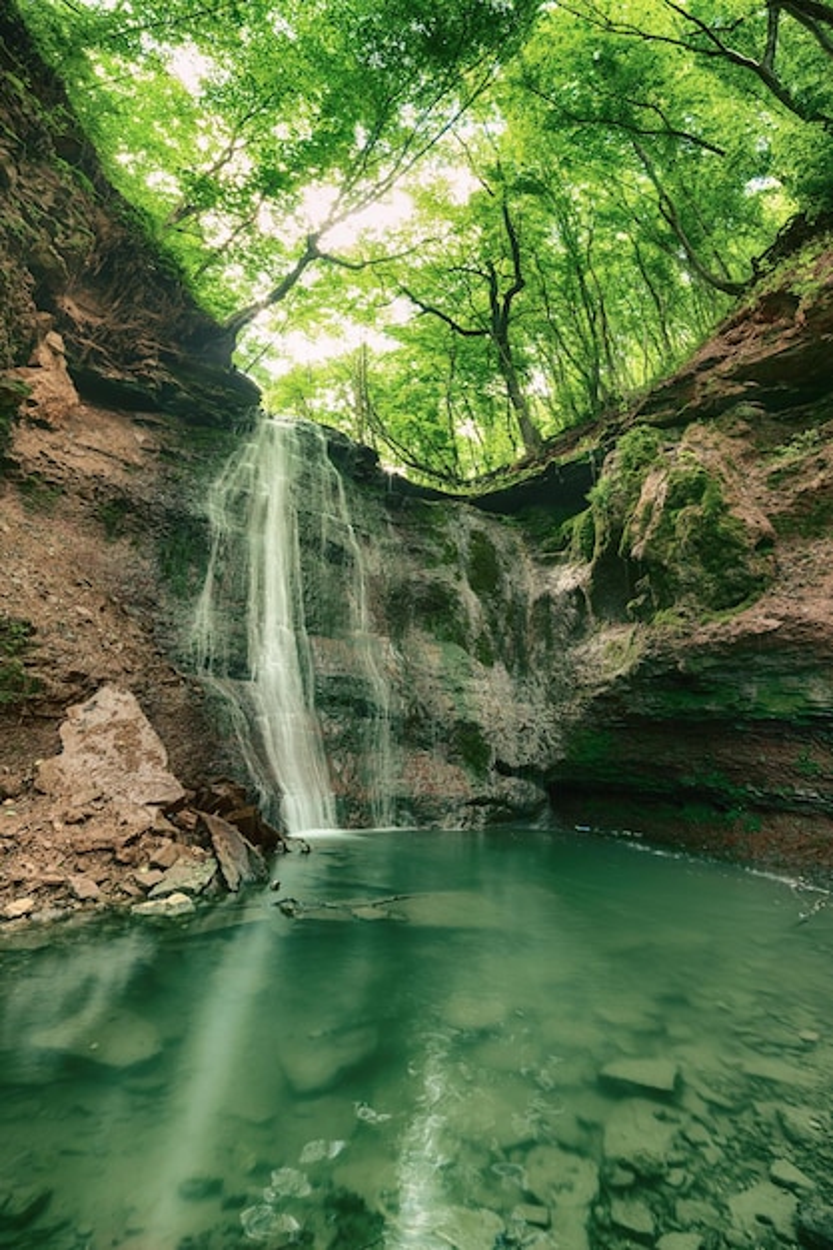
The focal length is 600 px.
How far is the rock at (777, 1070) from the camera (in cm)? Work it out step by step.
Edges: (743, 1061), (812, 1083)
Actual span: about 36.7 cm
Span in the image = sqrt((812 - 743)^2 + (1083 - 1061)^2) = 72 px
Distance from the camera = focal length * actual span / span in the image = 600 * 36.7 / 72 = 305.8 cm
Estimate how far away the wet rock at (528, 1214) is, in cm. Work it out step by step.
Edges: (512, 1210), (550, 1220)
Actual span: about 14.0 cm
Span in the image = sqrt((550 - 512)^2 + (1220 - 1210)^2) = 39 px
Distance from the camera = focal length * actual span / span in the image = 600 * 14.0 / 39 = 215.4 cm
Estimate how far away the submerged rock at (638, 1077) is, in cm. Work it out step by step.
Edges: (603, 1066), (677, 1079)
Actual span: about 37.7 cm
Span in the image = sqrt((677 - 603)^2 + (1079 - 1066)^2) = 75 px
Distance from the camera = focal length * actual span / span in the image = 600 * 37.7 / 75 = 301.6 cm
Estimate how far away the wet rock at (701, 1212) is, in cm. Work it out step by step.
Edges: (675, 1213), (721, 1216)
Actual span: about 16.7 cm
Span in the image = sqrt((721 - 675)^2 + (1216 - 1213)^2) = 46 px
Distance from the camera = focal length * actual span / span in the image = 600 * 16.7 / 46 = 217.8 cm
